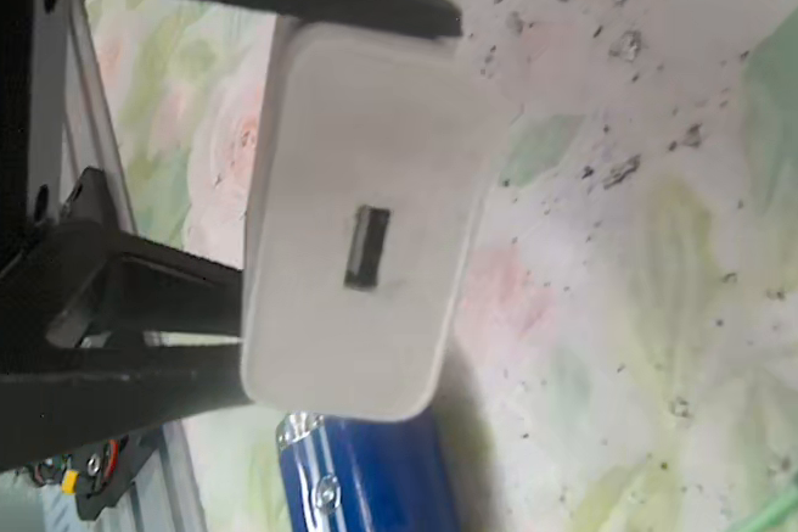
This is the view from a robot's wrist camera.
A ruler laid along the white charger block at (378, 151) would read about 2.2 inches.
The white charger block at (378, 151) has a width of 1.3 inches.
